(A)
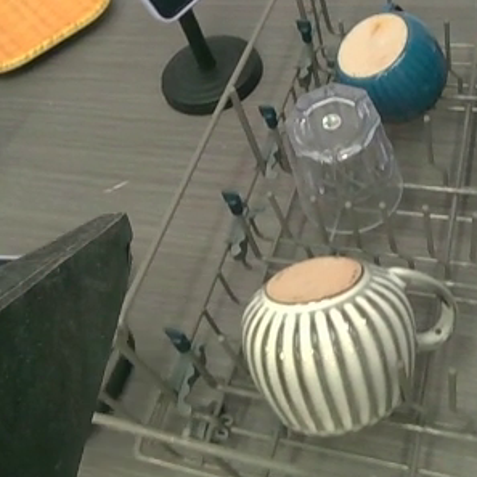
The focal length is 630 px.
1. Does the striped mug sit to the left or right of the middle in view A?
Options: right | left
right
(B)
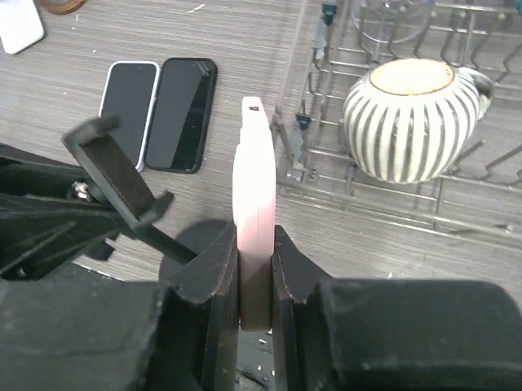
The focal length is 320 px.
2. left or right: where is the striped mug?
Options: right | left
right
